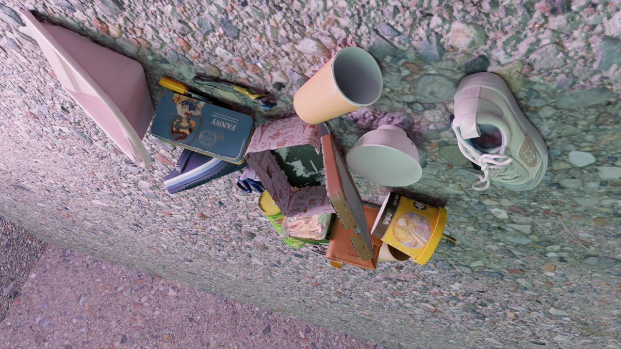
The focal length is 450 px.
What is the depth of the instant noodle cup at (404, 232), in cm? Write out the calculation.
Edge pixels: (378, 212), (439, 240)
Actual size ≈ 13.1 cm
Size in the image = √((439 − 378)² + (240 − 212)²) = 67 px
Distance = focal length × actual size ÷ size in the image = 450 × 13.1 ÷ 67 = 88.0 cm
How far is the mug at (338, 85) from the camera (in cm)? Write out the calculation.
Edge pixels: (305, 122), (374, 57)
Actual size ≈ 12.8 cm
Size in the image = √((374 − 305)² + (122 − 57)²) = 95 px
Distance = focal length × actual size ÷ size in the image = 450 × 12.8 ÷ 95 = 60.6 cm
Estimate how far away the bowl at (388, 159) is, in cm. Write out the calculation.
Edge pixels: (345, 158), (419, 158)
Actual size ≈ 11.5 cm
Size in the image = 419 − 345 = 74 px
Distance = focal length × actual size ÷ size in the image = 450 × 11.5 ÷ 74 = 69.9 cm
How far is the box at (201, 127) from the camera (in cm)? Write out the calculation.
Edge pixels: (155, 113), (249, 141)
Actual size ≈ 17.2 cm
Size in the image = √((249 − 155)² + (141 − 113)²) = 98 px
Distance = focal length × actual size ÷ size in the image = 450 × 17.2 ÷ 98 = 79.0 cm
